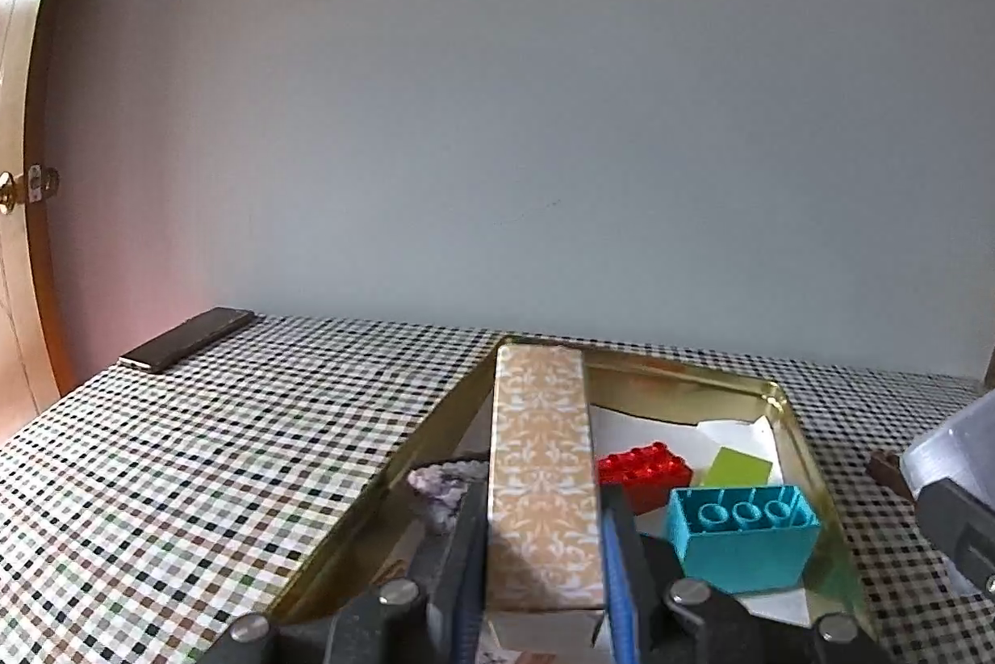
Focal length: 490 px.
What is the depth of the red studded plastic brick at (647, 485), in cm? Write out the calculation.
True span ≈ 3.4 cm
Endpoints: (637, 448), (654, 509)
Span in pixels = √((654 − 637)² + (509 − 448)²) = 63 px
Depth = focal length × true span ÷ span in pixels = 490 × 3.4 ÷ 63 = 26.4 cm
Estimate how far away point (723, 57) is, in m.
0.385
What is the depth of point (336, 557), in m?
0.155
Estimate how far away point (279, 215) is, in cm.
47.7
